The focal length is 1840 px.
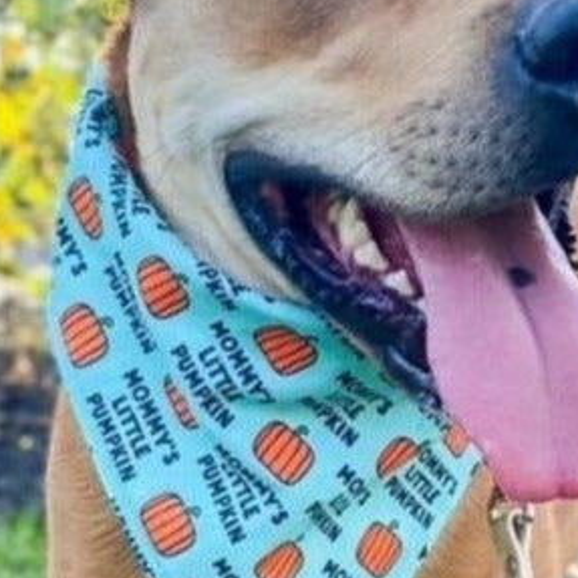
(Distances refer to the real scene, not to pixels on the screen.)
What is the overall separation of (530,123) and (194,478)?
0.82 meters

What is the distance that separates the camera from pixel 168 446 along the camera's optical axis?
9.03 ft

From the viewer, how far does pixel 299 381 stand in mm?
2707

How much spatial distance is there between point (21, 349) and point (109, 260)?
544 centimetres

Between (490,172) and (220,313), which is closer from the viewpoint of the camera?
(490,172)

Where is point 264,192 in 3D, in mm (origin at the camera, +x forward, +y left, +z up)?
(2597, 34, 137)

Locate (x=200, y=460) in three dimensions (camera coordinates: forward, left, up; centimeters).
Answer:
(276, 13, -26)

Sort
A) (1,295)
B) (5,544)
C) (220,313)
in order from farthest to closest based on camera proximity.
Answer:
(1,295)
(5,544)
(220,313)

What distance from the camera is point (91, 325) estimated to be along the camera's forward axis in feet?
9.34

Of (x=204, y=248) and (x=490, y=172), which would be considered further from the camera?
(x=204, y=248)

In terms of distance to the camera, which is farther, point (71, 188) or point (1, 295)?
point (1, 295)

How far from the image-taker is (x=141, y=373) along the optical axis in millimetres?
2782

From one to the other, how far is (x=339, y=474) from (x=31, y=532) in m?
3.03

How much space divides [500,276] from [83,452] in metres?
0.83

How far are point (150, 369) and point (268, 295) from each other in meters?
0.23

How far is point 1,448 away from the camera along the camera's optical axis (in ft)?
22.5

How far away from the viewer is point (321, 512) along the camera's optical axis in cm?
280

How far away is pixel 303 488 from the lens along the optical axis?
277cm

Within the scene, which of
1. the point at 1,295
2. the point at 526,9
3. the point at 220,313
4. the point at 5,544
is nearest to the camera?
the point at 526,9

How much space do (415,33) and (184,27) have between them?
1.31 feet

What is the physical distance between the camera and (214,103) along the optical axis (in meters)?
2.57

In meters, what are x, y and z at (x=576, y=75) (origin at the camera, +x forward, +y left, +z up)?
(2.23, -0.35, 0.26)

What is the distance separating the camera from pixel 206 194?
2.65 metres
